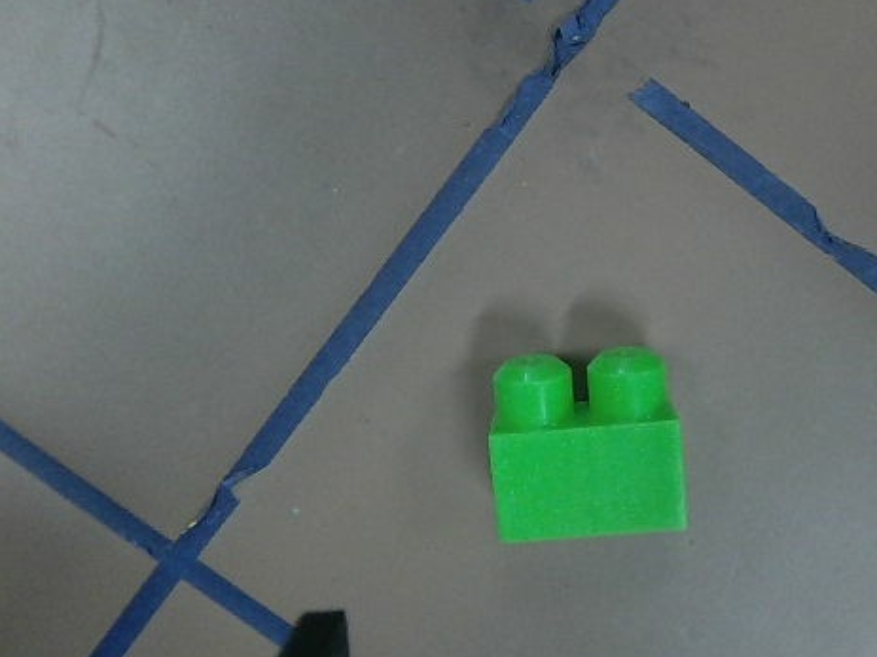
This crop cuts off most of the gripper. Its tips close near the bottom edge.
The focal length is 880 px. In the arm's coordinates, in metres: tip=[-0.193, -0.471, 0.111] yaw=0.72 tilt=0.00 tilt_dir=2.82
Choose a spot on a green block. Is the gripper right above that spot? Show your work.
Green block: pixel (582, 451)
Going straight down, the gripper lands at: (589, 471)
Gap right in the picture: about -0.001 m
Gap up in the picture: about 0.006 m
Picture right, in the arm's axes = (cos(yaw), sin(yaw)) = (cos(0.72), sin(0.72)) = (0.752, 0.659)
Picture up, in the arm's axes = (-sin(yaw), cos(yaw)) = (-0.659, 0.752)
Move = gap right * picture right + gap up * picture up = -0.001 * (0.752, 0.659) + 0.006 * (-0.659, 0.752) = (-0.005, 0.004) m
Goal = tip + move = (-0.193, -0.471) + (-0.005, 0.004) = (-0.198, -0.467) m
Distance to move = sqrt((-0.005)^2 + 0.004^2) = 0.006 m
Lined up (within 0.02 m)? 0.006 < 0.02, so yes
